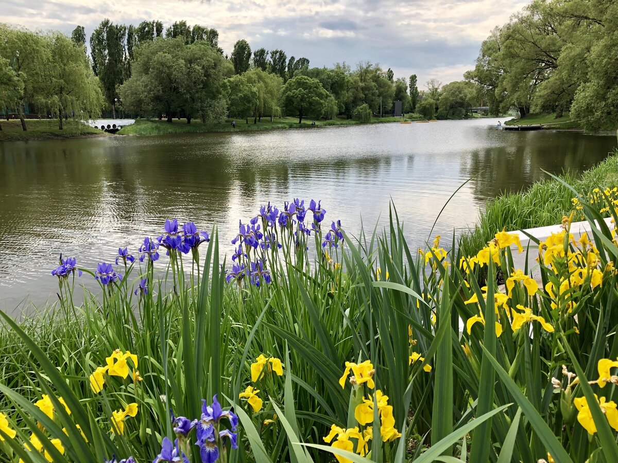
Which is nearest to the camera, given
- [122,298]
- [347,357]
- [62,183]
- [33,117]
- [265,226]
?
[347,357]

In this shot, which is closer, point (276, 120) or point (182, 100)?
point (182, 100)

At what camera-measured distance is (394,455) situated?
49.2 inches

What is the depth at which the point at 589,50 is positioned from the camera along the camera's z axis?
28031 millimetres

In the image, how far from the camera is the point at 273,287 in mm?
2465

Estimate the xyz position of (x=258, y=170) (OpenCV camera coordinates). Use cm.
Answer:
(-176, -216, 1592)

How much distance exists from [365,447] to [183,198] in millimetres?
10527

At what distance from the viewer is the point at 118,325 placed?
2139mm

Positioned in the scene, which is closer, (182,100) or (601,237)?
(601,237)

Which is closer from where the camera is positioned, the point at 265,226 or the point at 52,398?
the point at 52,398

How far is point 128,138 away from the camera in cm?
3425

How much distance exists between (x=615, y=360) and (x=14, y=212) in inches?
427

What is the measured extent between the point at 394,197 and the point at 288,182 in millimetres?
3774

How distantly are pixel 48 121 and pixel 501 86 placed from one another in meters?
41.1

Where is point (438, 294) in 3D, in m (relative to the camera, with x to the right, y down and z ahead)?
(0.49, 0.24, 1.71)

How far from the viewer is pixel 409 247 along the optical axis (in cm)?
628

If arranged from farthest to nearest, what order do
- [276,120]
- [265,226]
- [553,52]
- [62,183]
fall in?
[276,120]
[553,52]
[62,183]
[265,226]

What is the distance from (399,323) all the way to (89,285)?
193 inches

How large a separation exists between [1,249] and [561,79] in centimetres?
3414

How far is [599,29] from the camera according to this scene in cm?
2522

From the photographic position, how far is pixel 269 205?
3031 millimetres

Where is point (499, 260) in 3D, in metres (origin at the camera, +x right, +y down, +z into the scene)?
(0.66, 0.10, 1.59)

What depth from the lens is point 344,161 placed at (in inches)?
711
